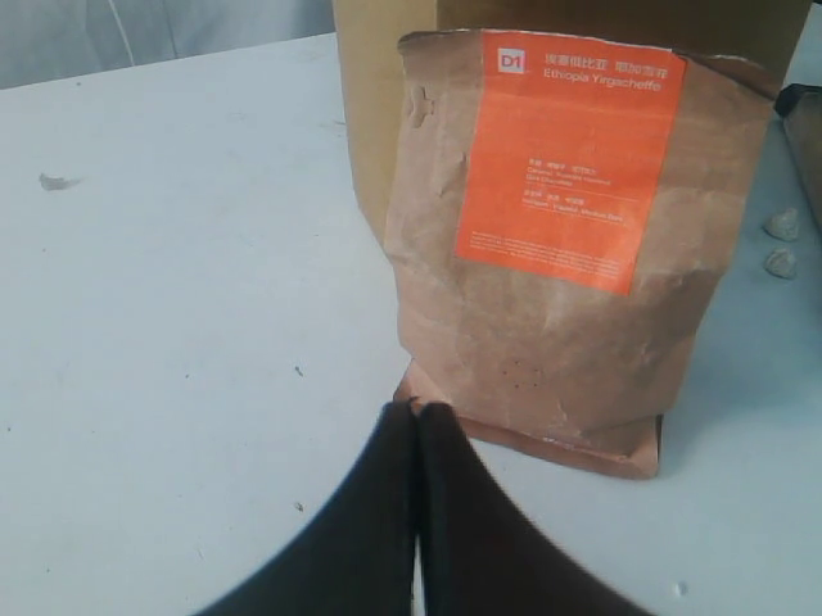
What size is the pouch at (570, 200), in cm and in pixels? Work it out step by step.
Physical span ≈ 18.1 cm
Opposite edges: (536, 454), (592, 39)
Apparent span = √((592 - 536)² + (454 - 39)²) = 419 px
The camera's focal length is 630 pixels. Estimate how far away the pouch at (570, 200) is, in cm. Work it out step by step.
Distance = focal length × physical span / apparent span = 630 × 18.1 / 419 = 27.2 cm
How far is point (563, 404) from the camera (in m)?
0.271
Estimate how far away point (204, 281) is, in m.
0.413
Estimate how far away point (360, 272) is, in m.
0.417
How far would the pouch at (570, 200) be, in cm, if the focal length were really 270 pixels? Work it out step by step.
Distance = focal length × physical span / apparent span = 270 × 18.1 / 419 = 11.7 cm
